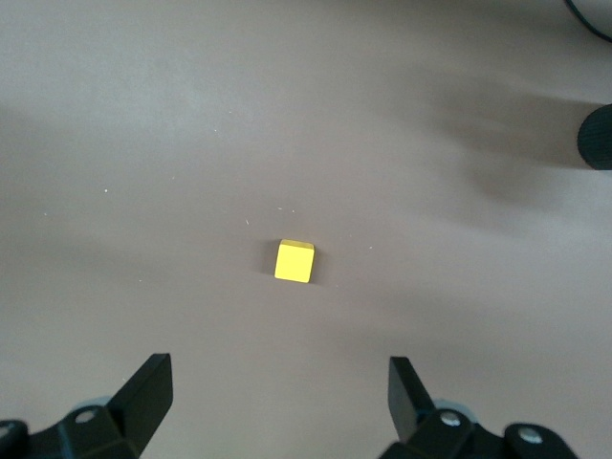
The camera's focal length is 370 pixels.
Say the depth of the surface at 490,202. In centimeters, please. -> Approximately 55.9 cm.
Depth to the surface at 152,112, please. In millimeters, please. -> Approximately 543 mm.
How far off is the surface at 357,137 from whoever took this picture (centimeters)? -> Approximately 54.7 cm.
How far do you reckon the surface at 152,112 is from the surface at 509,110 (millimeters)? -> Approximately 525 mm.
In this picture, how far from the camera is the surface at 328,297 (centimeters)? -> Approximately 58.1 cm.
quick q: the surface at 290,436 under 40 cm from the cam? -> No.
